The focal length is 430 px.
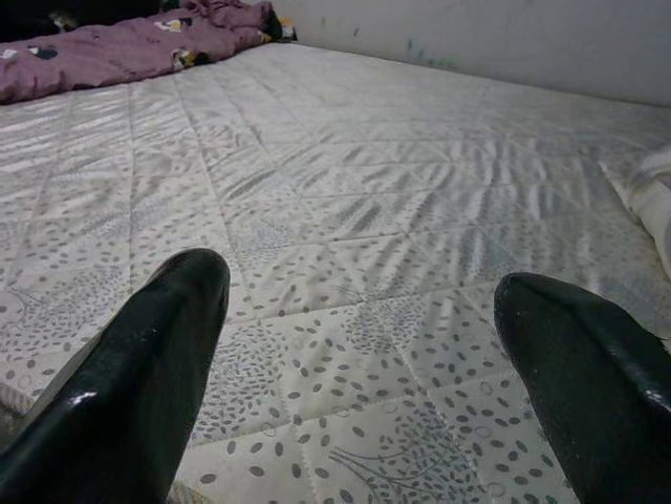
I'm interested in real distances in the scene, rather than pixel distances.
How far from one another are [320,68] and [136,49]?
0.47 meters

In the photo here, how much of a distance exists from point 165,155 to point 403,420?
50.7 cm

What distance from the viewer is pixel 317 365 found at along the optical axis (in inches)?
12.56

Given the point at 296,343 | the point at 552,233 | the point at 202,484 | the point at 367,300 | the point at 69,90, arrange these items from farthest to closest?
the point at 69,90 > the point at 552,233 > the point at 367,300 > the point at 296,343 > the point at 202,484

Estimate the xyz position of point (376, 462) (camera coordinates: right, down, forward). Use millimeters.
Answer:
(25, 131, 262)

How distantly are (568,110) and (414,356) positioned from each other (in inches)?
38.00

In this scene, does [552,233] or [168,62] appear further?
[168,62]

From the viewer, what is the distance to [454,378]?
0.32 m

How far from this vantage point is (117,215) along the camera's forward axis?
47.3cm

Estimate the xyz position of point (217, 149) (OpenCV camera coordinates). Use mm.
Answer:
(-182, -154, 648)

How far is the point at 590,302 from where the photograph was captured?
0.246ft

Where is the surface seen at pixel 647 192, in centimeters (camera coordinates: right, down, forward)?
(40.7, -7.6, 55.1)

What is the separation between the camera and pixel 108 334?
0.07 meters

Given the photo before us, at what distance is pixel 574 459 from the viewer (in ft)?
0.23

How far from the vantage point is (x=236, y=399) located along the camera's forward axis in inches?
11.37

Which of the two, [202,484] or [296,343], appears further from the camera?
[296,343]

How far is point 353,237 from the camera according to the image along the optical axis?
0.47 m

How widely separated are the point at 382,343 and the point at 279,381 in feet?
0.29

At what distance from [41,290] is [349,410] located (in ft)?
0.93

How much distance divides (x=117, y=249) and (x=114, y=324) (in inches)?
15.72

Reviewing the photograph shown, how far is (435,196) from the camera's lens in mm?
579

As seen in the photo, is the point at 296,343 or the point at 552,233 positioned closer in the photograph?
the point at 296,343

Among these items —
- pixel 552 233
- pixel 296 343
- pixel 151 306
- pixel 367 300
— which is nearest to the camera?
pixel 151 306
